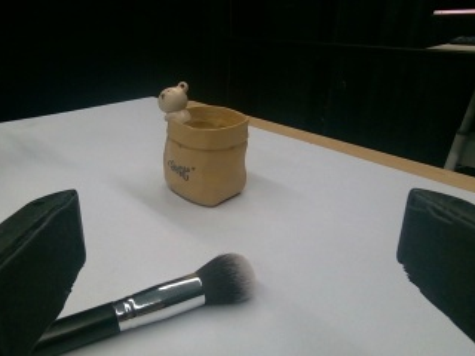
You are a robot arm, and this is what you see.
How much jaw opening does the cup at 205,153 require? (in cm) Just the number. 7.8
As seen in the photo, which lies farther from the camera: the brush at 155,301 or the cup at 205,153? cup
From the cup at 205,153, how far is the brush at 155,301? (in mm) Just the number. 137
